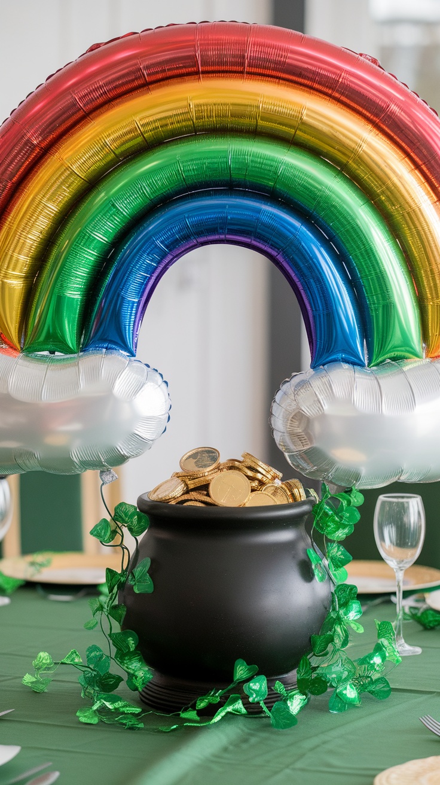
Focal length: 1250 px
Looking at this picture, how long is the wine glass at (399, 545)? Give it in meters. Approximately 0.210 m.
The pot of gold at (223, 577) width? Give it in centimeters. Approximately 25.2 cm.
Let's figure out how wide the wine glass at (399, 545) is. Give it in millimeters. Approximately 59 mm.
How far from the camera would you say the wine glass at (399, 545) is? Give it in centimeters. Approximately 161.1 cm.
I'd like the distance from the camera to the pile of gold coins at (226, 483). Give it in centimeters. Approximately 133.2 cm.
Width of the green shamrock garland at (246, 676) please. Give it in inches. Approximately 15.0 in.
